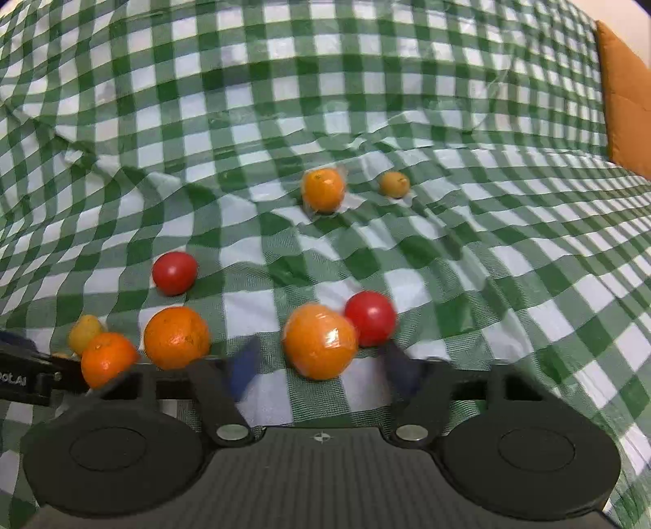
Depth-wise, which is further back, the surface at x=572, y=232 or the surface at x=497, y=348?
surface at x=572, y=232

How far is it from the surface at x=296, y=243 over to the surface at x=572, y=232? Answer in mm. Leave out the unit.
287

How far is the surface at x=256, y=232 from where the picture was taken? Answer in mm. Leave out the unit.
225

